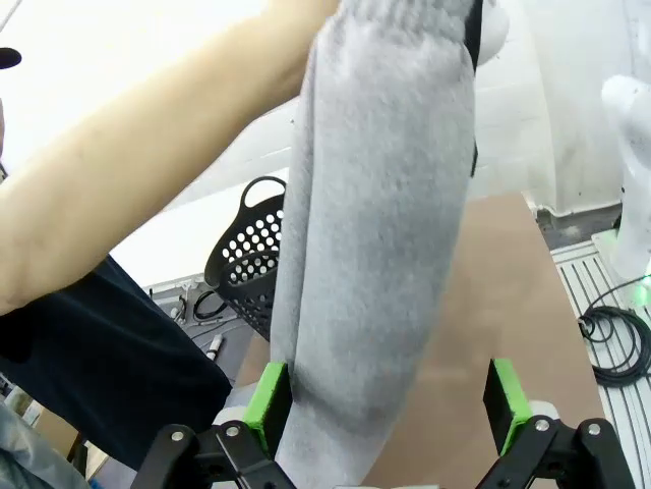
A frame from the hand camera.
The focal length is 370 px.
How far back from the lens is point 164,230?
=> 1.41 m from the camera.
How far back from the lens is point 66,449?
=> 1.74 m from the camera.
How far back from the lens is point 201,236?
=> 1.20 m from the camera.
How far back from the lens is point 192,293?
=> 2.44 m from the camera.
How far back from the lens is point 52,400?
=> 0.40 m from the camera.
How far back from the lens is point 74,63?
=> 1.57 m from the camera.
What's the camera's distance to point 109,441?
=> About 0.47 m.
